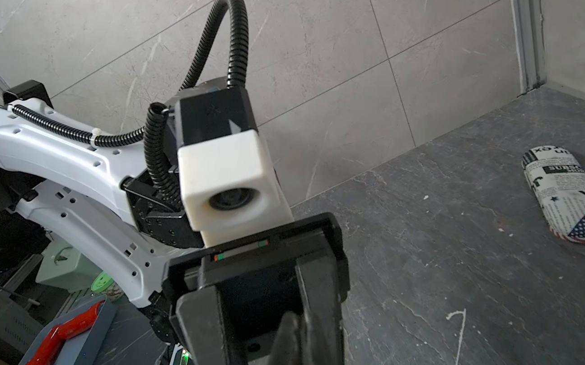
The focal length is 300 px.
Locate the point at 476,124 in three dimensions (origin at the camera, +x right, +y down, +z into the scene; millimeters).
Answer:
(381, -113, 603)

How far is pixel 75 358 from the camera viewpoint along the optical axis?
0.59 meters

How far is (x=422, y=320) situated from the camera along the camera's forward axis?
38.8cm

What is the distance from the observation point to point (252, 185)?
11.4 centimetres

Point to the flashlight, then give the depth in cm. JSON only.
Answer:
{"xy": [54, 350], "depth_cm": 67.5}

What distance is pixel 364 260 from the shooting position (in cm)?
49.8

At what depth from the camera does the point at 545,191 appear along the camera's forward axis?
0.39 meters

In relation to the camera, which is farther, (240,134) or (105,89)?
(105,89)

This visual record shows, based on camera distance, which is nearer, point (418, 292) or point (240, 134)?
point (240, 134)

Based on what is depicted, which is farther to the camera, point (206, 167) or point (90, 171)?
point (90, 171)

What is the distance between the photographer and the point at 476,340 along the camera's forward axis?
0.34m

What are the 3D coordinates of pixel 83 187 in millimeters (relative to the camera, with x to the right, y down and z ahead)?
(-197, 3, 298)

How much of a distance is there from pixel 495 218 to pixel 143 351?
0.62 metres

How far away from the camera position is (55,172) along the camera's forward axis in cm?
30.2

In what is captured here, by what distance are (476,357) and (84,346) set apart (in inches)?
26.03

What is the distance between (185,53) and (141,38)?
83 mm

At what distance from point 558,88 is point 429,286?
1.649ft

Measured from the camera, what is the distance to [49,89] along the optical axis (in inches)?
24.56
